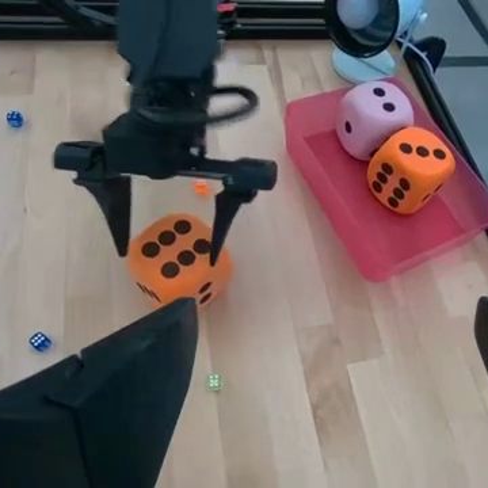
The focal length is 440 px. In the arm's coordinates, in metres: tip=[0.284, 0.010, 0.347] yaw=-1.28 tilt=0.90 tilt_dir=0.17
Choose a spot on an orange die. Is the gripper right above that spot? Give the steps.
Orange die: pixel (410, 168)
Where the gripper would land: (259, 454)
Error right in the picture: about 0.157 m
Error up in the picture: about 0.298 m
Picture right, in the arm's axes = (cos(yaw), sin(yaw)) = (cos(-1.28), sin(-1.28)) = (0.287, -0.958)
Picture up, in the arm's axes = (-sin(yaw), cos(yaw)) = (0.958, 0.287)
Move = error right * picture right + error up * picture up = 0.157 * (0.287, -0.958) + 0.298 * (0.958, 0.287) = (0.331, -0.065) m
Goal = tip + move = (0.284, 0.010) + (0.331, -0.065) = (0.615, -0.055) m
Length of the move = sqrt(0.331^2 + (-0.065)^2) = 0.337 m
Lined up (within 0.02 m)? 0.337 >= 0.02, so no
